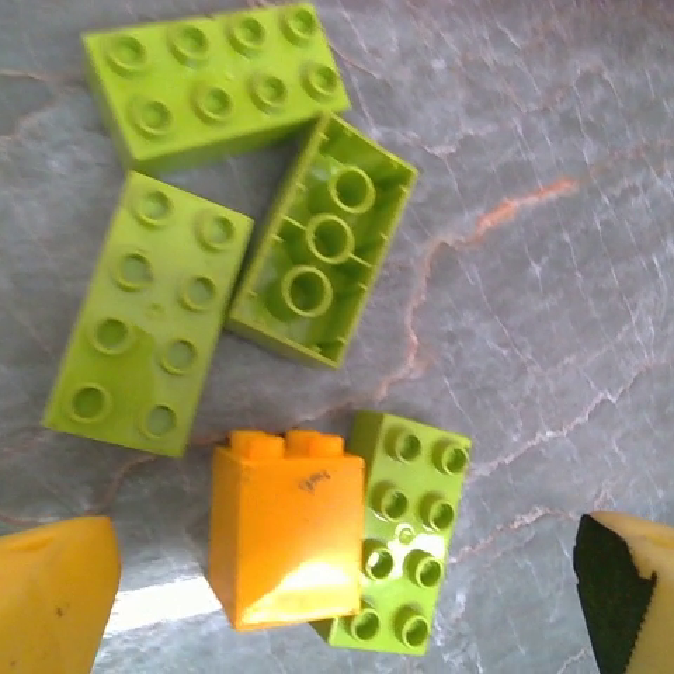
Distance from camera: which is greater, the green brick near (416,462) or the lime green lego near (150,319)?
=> green brick
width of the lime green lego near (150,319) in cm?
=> 3.2
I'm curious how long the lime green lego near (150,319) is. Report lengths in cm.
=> 6.2
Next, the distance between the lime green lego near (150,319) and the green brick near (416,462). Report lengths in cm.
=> 8.3
